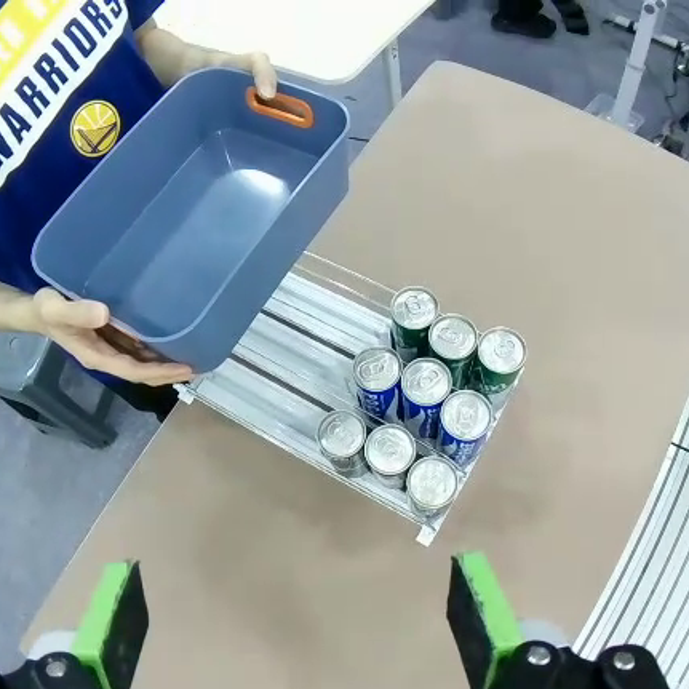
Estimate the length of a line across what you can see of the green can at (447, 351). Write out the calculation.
Real size: about 4.7 cm
Endpoints: (430, 351), (475, 351)
Size in pixels = 475 - 430 = 45 px
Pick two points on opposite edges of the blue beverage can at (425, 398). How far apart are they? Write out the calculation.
Real size: about 4.2 cm
Endpoints: (402, 392), (442, 404)
Size in pixels = sqrt((442 - 402)^2 + (404 - 392)^2) = 42 px
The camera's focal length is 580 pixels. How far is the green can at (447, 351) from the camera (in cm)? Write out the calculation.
Depth = focal length * real size / size in pixels = 580 * 4.7 / 45 = 60.6 cm
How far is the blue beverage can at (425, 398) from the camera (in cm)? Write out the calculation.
Depth = focal length * real size / size in pixels = 580 * 4.2 / 42 = 58.0 cm
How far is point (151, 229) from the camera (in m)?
0.569
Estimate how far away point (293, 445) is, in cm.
71.6
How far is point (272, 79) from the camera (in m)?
0.501
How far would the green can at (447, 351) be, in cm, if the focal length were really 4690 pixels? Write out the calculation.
Depth = focal length * real size / size in pixels = 4690 * 4.7 / 45 = 489.8 cm
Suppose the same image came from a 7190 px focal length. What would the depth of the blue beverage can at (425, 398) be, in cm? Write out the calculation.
Depth = focal length * real size / size in pixels = 7190 * 4.2 / 42 = 719.0 cm
